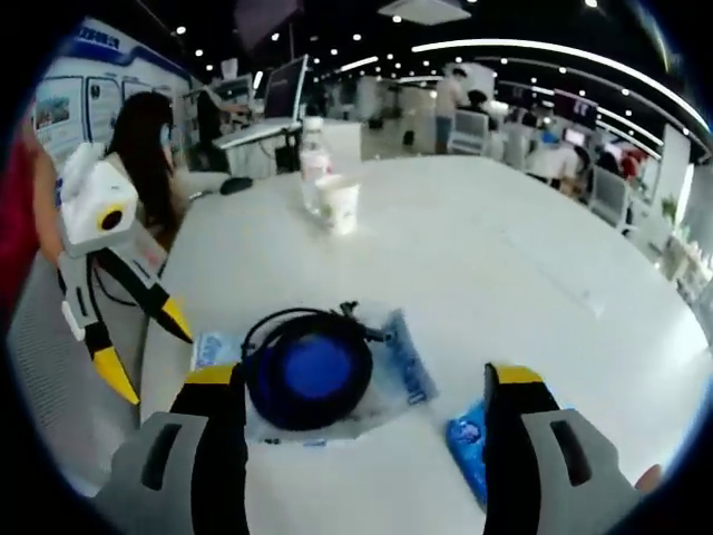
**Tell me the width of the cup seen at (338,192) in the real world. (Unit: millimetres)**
56

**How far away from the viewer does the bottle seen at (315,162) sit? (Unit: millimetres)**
373

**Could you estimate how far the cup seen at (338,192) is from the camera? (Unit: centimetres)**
32.7

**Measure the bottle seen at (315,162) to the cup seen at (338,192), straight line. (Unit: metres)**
0.095

